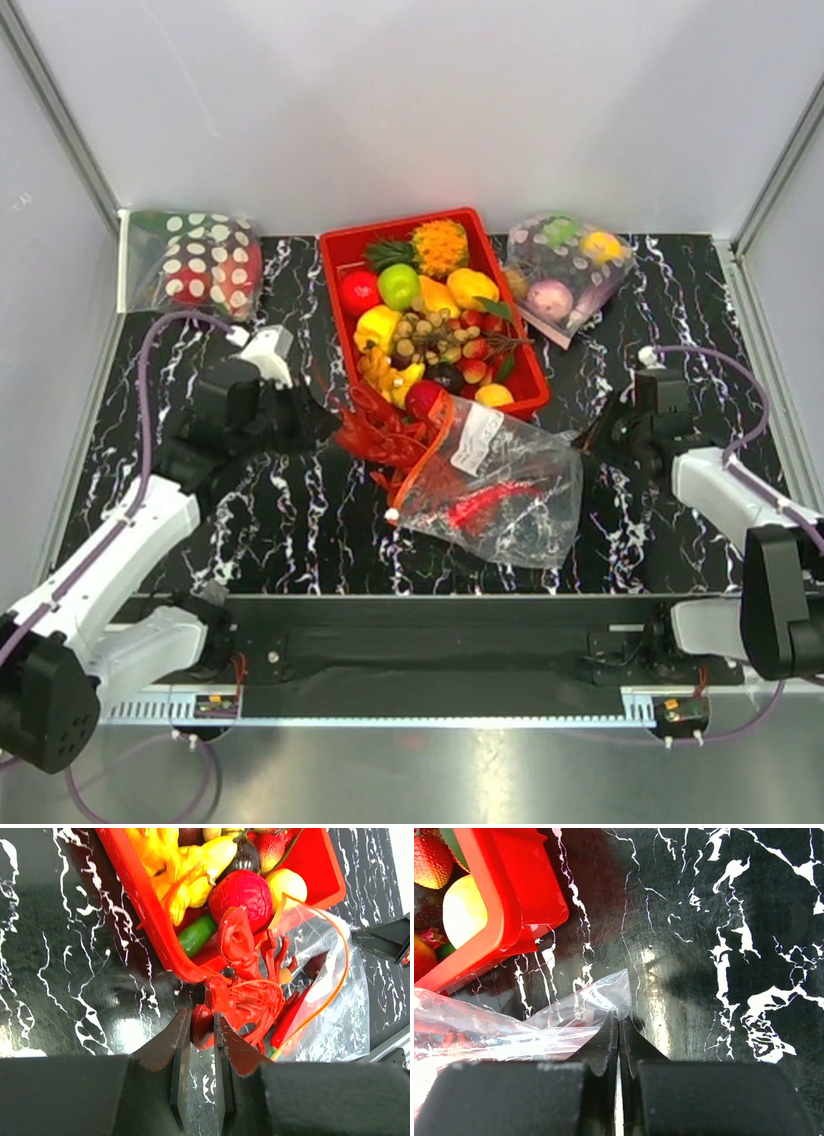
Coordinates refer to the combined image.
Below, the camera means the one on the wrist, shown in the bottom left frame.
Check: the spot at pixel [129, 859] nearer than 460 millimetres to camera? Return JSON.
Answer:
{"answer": true}
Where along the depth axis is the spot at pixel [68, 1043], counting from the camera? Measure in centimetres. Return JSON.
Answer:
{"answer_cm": 24.5}
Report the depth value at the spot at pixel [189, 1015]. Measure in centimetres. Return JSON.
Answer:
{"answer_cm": 12.9}
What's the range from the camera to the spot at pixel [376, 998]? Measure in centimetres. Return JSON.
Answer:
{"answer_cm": 52.4}
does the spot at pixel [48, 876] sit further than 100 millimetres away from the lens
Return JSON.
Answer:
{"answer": true}
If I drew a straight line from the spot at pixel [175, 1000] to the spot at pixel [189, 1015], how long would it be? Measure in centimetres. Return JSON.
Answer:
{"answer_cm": 17.6}
